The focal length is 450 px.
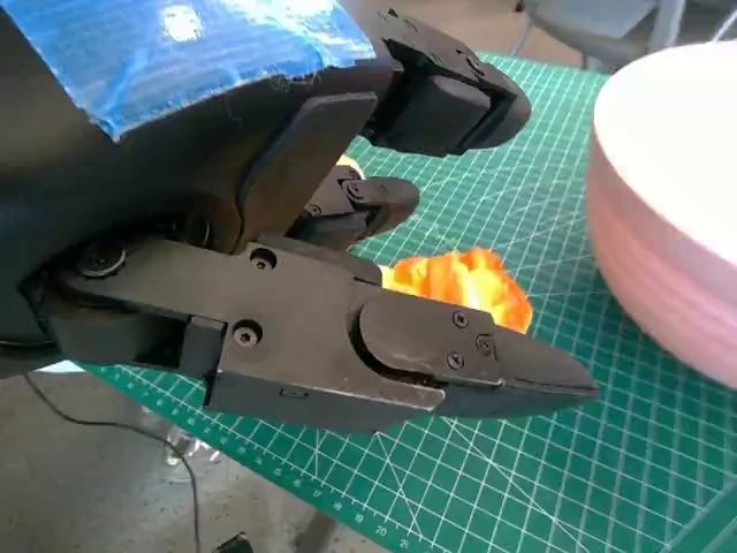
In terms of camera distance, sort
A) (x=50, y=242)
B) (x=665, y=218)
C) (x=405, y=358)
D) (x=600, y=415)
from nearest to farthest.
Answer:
(x=50, y=242)
(x=405, y=358)
(x=665, y=218)
(x=600, y=415)

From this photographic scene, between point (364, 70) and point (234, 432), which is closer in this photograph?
point (364, 70)

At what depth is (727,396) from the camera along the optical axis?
0.670 ft

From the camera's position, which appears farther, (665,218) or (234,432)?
(234,432)

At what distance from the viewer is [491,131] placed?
125 millimetres

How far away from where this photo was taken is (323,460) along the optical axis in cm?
19.3

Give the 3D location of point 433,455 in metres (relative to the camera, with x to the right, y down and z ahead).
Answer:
(0.028, 0.075, 0.192)

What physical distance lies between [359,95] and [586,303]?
214 millimetres

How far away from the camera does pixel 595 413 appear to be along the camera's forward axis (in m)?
0.202

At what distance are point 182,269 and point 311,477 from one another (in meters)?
0.150

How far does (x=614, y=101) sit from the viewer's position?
0.624 feet

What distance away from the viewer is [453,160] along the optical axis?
0.329 m

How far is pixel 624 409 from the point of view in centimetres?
20.3

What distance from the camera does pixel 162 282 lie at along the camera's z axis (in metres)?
0.062

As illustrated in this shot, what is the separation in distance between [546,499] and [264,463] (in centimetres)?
11.7

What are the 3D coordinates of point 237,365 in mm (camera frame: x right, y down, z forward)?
(-18, 12, 62)

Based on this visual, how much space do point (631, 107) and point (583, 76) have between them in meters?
0.252
